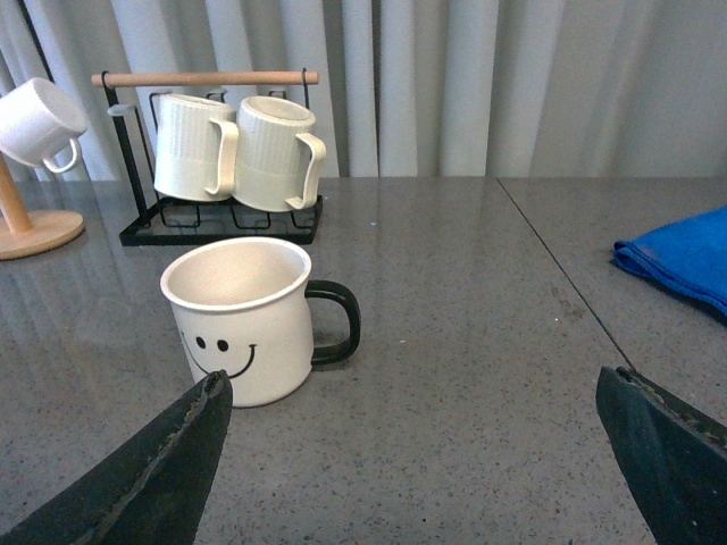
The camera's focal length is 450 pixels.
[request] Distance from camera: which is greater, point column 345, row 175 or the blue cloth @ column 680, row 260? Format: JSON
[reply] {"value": "point column 345, row 175"}
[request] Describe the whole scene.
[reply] A white mug with a smiley face and a black handle stands on a speckled grey surface. Behind it, two cream mugs hang on a black rack, and another white mug hangs from a wooden stand at the left edge. A blue cloth lies at the right, a pale curtain hangs in the background, and two dark gripper fingers reach in from the bottom corners.
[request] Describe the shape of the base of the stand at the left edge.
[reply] The base is a flat, round disc, partly cut off by the edge of the photo.
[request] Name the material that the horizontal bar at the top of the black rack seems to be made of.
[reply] Light brown wood
